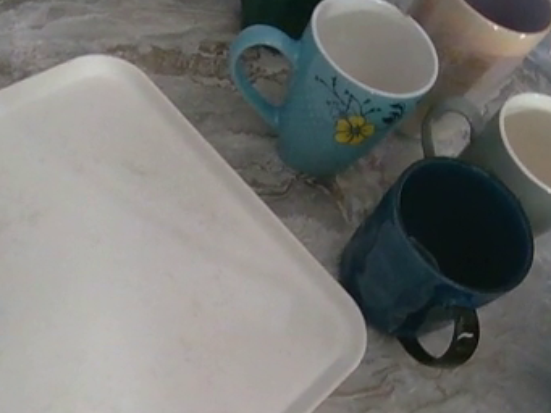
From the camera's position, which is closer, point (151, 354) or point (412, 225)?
point (151, 354)

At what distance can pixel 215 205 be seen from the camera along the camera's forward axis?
412mm

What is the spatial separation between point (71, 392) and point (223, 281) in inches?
4.42

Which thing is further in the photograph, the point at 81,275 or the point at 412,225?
the point at 412,225

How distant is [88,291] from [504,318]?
287mm

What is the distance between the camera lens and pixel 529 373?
43.2 centimetres

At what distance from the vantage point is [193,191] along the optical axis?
0.41 metres

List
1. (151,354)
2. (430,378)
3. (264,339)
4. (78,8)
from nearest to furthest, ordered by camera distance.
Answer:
(151,354) < (264,339) < (430,378) < (78,8)

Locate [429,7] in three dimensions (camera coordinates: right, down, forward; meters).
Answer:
(0.101, -0.132, 0.443)

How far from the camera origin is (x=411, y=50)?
1.352ft

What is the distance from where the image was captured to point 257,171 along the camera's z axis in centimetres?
44.3

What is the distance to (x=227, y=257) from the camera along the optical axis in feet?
1.29

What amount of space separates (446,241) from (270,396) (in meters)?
0.16

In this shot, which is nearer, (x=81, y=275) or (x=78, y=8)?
(x=81, y=275)

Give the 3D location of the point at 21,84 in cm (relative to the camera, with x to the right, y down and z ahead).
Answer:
(-16.0, -7.7, 39.8)

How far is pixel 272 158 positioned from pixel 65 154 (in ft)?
0.46

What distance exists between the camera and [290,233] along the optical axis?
0.41 meters

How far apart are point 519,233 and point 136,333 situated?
0.752 ft

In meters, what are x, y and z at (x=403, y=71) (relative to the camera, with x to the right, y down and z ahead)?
(0.080, -0.084, 0.415)

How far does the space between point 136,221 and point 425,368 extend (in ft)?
0.68

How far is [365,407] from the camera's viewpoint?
0.38 m

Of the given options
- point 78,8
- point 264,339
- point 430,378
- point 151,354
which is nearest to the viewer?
point 151,354

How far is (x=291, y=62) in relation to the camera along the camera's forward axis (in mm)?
396
